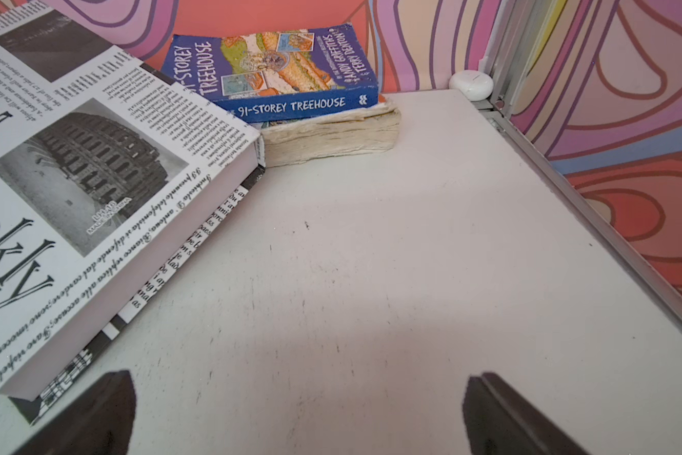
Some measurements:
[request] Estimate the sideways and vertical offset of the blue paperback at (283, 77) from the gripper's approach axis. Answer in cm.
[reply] Shift 2.4 cm to the left and 3.7 cm up.
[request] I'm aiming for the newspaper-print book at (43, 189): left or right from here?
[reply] Left, as far as I can tell.
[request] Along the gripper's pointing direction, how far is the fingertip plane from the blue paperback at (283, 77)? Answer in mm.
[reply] That'd be 271 mm.
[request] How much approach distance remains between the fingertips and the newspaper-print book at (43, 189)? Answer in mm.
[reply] 112 mm or so.
